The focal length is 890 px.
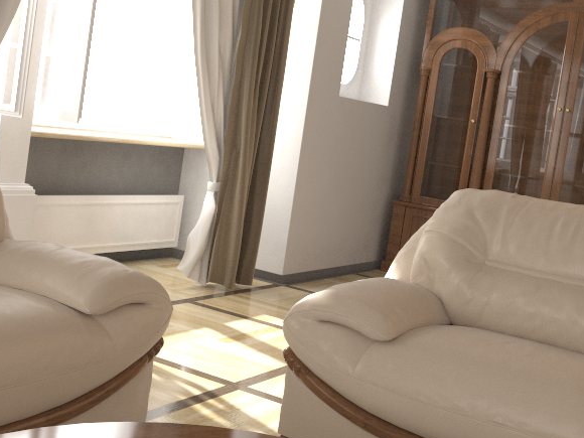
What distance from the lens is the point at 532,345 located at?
272 cm

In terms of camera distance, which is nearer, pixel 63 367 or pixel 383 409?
pixel 63 367

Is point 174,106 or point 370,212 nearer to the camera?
point 174,106

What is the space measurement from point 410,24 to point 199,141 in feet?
6.32

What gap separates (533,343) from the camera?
276 cm

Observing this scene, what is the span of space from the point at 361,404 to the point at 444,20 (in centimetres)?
458

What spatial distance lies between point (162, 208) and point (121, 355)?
11.0 ft

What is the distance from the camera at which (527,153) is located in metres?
6.34

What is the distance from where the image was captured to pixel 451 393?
2.47 metres

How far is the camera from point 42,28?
4.30m

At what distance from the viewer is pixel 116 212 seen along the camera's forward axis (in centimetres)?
541

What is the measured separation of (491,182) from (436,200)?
0.44 m

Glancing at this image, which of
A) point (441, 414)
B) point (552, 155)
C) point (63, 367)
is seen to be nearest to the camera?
point (63, 367)

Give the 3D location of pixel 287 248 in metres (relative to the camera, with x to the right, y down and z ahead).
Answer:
(-0.03, 0.18, 5.69)

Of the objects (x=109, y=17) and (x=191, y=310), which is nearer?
(x=191, y=310)

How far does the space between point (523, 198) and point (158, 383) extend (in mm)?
1501

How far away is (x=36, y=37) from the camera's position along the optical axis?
4278 millimetres

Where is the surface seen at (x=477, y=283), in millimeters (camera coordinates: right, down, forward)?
(615, 212, 2981)

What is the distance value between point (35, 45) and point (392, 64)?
306 cm

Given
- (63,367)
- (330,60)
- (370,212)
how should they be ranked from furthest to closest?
(370,212) → (330,60) → (63,367)

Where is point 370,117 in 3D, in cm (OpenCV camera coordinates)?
(56, -73, 639)

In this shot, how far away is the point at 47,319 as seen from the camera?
230 centimetres

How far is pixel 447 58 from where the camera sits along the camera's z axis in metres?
6.62
